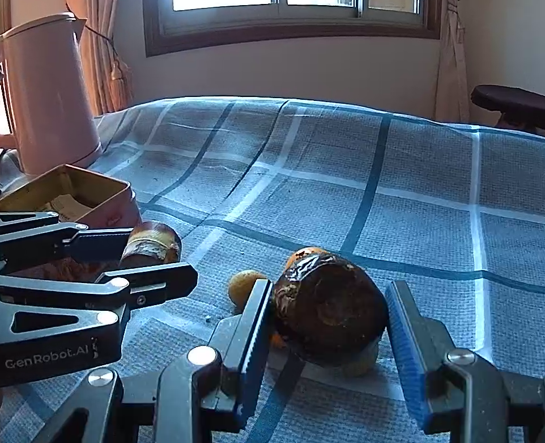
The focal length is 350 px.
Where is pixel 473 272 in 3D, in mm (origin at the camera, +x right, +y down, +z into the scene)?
(143, 39, 219)

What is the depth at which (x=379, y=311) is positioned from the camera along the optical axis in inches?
4.15

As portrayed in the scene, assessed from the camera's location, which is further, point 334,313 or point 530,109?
point 530,109

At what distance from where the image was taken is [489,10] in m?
1.691

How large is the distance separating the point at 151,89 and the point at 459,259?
1190 mm

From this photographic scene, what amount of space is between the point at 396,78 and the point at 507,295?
1.944 meters

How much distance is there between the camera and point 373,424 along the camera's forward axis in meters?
0.144

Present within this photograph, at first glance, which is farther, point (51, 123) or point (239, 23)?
point (239, 23)

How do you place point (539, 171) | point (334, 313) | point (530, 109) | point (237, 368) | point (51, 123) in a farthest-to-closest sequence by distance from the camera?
point (530, 109) → point (51, 123) → point (539, 171) → point (334, 313) → point (237, 368)

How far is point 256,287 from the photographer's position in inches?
4.58

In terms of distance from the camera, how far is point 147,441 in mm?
146

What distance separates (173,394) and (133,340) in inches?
5.91

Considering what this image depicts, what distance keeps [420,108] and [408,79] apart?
0.263 m

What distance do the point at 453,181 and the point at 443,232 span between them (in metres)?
0.072

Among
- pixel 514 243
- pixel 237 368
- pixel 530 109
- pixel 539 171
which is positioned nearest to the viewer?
pixel 237 368

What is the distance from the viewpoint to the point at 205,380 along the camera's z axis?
0.076 metres

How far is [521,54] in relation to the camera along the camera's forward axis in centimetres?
164.9

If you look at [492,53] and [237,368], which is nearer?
[237,368]

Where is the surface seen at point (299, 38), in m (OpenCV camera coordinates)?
(0.097, -0.805, 1.385)

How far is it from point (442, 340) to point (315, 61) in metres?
1.612

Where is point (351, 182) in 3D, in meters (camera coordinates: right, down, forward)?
(0.078, -0.038, 0.338)

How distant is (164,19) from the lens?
107.7cm

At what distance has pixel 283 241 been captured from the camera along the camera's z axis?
0.278 meters
